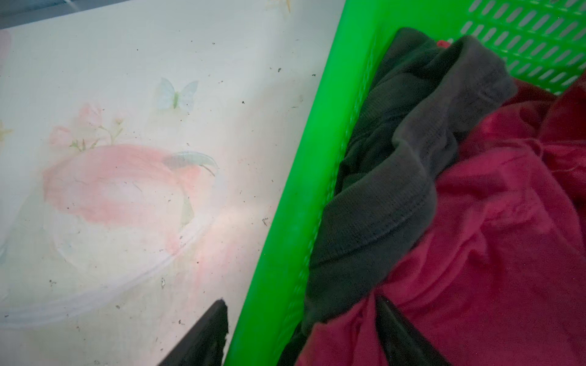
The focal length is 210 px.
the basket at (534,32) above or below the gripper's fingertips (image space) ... Above
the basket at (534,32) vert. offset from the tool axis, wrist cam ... Up: 114mm
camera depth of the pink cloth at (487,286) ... 127mm
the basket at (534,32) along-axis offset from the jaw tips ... 105mm
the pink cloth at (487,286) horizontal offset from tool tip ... Right: 119mm
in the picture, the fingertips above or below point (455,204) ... Below
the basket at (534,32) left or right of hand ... Right
